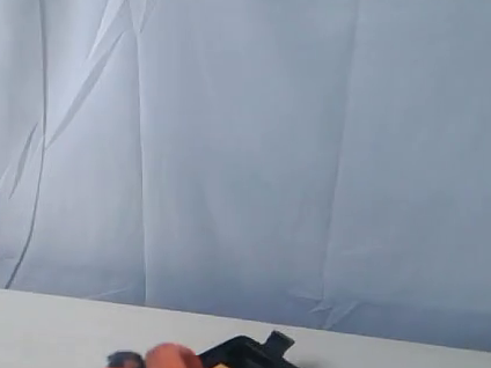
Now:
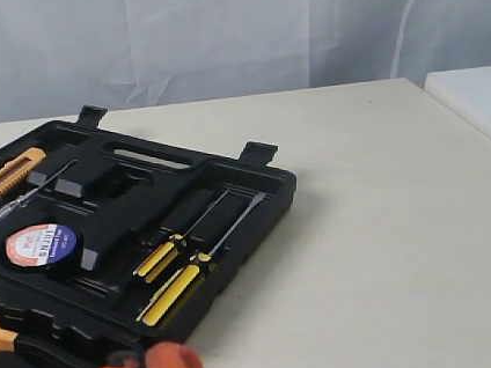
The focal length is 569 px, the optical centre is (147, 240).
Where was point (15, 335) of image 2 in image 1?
out of view
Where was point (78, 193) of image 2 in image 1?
out of view
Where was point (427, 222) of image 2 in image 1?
out of view
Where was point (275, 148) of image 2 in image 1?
out of view
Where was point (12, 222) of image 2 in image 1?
out of view
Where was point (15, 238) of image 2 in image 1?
out of view
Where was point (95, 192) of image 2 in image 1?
out of view
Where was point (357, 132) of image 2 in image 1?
out of view
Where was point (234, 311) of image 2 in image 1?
out of view
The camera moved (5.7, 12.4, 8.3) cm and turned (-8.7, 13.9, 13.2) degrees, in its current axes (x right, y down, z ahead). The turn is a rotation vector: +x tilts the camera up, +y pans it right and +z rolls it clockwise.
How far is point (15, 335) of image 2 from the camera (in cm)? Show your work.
Same point in image 1: out of view, so can't triangulate
Estimated depth ~ 35.5 cm
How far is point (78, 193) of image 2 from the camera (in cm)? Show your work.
Same point in image 1: out of view, so can't triangulate
Estimated depth ~ 48.7 cm
